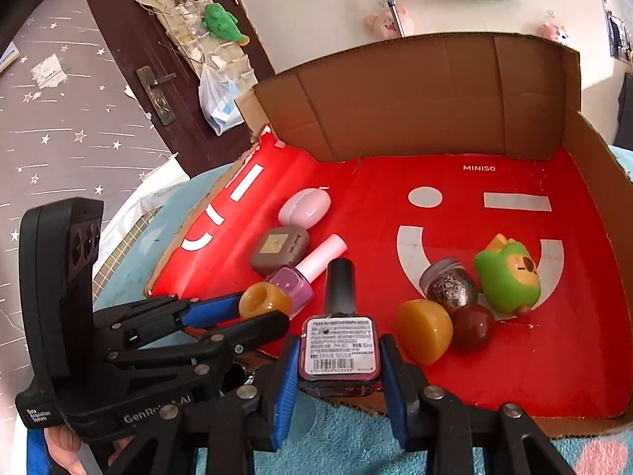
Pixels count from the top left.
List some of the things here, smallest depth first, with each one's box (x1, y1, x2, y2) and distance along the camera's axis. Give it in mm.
1. green plush toy: [473, 234, 541, 315], 126 mm
2. dark red ball: [451, 304, 496, 348], 128 mm
3. orange round object: [396, 299, 453, 366], 129 mm
4. pink egg-shaped case: [278, 188, 331, 230], 242 mm
5. white plastic bag: [198, 64, 243, 136], 762 mm

